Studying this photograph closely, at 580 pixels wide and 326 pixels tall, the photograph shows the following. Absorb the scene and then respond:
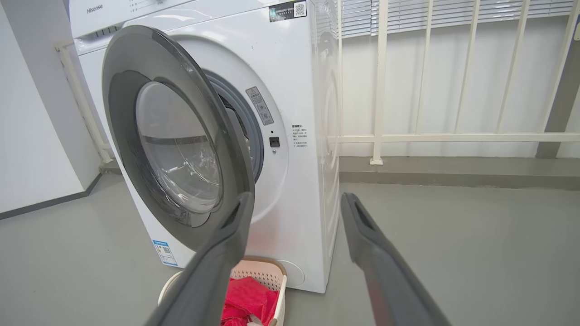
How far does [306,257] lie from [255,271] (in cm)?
15.1

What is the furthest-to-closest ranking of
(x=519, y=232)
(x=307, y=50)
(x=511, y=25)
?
(x=511, y=25) → (x=519, y=232) → (x=307, y=50)

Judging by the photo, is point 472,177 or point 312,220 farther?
point 472,177

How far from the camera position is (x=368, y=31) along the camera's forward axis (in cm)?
104.8

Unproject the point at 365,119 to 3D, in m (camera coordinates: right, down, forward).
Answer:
(0.427, -0.223, 1.205)

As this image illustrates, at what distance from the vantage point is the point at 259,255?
1.943 feet

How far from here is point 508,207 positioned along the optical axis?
0.866 meters

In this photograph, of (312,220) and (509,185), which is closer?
(312,220)

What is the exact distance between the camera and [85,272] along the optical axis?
0.795m

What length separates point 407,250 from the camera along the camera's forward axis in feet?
2.395

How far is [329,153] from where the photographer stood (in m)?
0.587

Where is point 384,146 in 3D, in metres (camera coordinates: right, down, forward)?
(0.567, -0.082, 1.284)

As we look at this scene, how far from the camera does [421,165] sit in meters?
1.212

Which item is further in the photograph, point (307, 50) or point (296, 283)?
point (296, 283)

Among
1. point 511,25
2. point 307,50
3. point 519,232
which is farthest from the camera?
point 511,25

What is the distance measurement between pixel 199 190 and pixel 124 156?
0.215 m

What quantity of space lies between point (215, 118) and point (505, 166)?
145.1cm

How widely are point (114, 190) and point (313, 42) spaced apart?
1.711m

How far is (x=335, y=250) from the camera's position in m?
0.747

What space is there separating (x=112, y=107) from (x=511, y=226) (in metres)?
1.307

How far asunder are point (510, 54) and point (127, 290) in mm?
1796

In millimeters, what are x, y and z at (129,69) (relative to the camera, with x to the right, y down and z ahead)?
(-319, -183, 440)

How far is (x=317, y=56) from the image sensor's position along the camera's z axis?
1.335ft
